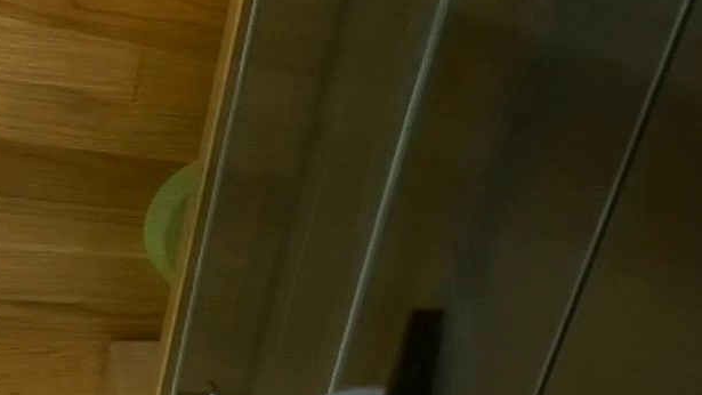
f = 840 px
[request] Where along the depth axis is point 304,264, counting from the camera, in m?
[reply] Approx. 0.504 m.
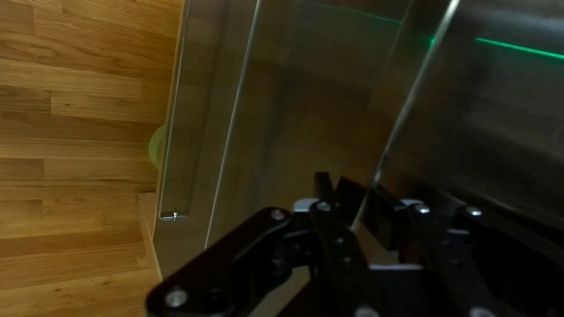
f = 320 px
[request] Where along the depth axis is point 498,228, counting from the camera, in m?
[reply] Approx. 0.111 m.
